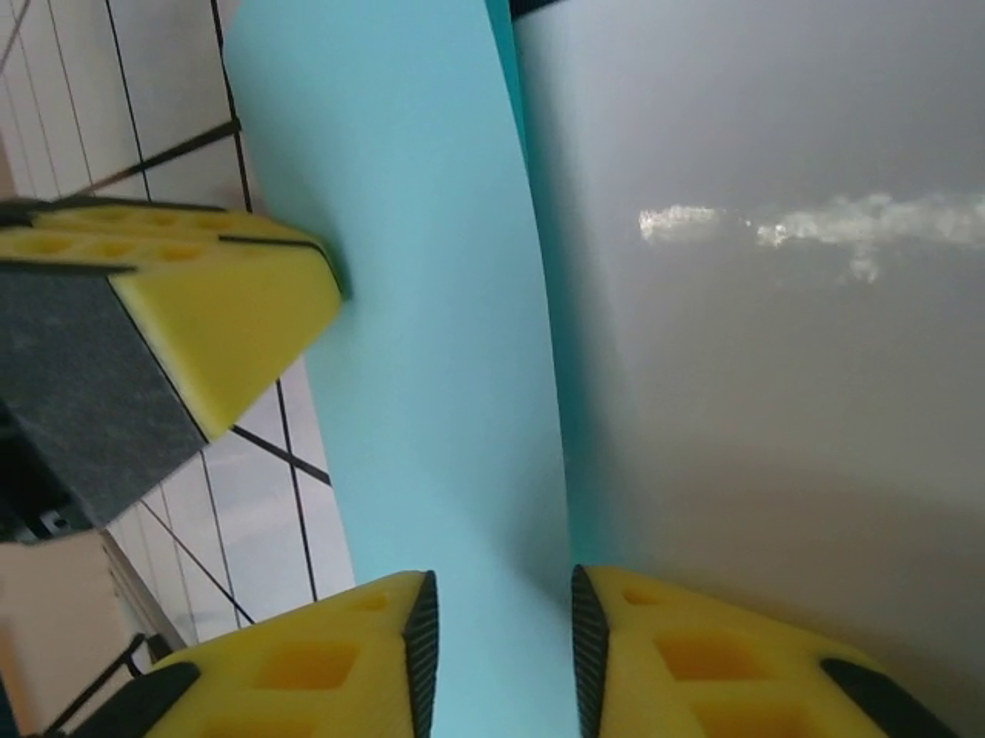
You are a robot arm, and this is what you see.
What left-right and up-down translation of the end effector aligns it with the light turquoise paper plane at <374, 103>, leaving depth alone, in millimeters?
25 left / 67 up
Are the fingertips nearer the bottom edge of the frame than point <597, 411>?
Yes
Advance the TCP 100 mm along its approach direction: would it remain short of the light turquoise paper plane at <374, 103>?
No
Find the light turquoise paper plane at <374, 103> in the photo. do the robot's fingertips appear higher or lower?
Lower
